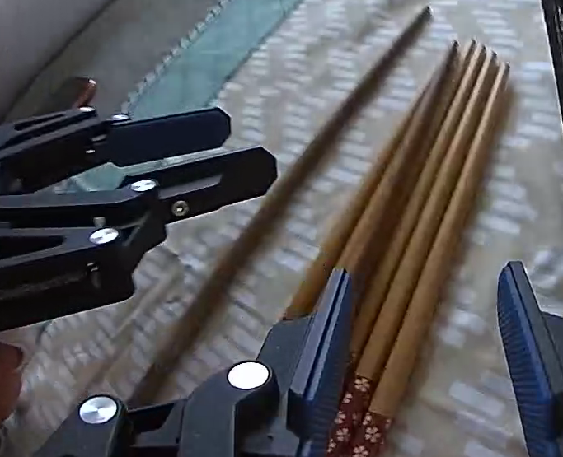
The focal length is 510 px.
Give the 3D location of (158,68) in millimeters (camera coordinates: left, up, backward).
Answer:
(98, 115, -365)

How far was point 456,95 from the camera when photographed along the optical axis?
19.1 centimetres

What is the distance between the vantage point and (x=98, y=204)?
0.146 m

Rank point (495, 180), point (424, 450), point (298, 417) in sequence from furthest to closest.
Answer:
point (495, 180)
point (424, 450)
point (298, 417)

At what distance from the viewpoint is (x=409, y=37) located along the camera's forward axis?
0.767 ft

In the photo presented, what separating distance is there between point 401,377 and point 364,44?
177 millimetres

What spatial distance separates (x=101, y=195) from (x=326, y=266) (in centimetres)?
8.0

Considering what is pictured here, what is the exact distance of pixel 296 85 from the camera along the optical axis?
258 millimetres

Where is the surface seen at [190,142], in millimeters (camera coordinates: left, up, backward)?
(40, 36, -216)

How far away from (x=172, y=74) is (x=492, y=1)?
0.222 meters

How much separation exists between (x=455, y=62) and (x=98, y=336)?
20.8cm

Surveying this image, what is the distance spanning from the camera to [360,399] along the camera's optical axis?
14.4cm

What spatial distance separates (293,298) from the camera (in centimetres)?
17.9

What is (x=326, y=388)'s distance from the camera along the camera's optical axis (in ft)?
0.292

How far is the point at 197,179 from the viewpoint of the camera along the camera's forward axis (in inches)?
6.76

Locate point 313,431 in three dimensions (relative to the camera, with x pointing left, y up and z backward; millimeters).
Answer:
(-4, -32, -76)

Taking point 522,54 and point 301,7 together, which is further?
point 301,7

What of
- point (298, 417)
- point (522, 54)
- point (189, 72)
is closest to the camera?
point (298, 417)

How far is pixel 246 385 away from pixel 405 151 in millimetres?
129

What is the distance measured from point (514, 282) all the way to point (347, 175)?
4.11 inches

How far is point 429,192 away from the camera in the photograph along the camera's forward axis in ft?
0.569

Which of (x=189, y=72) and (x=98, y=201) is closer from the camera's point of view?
(x=98, y=201)
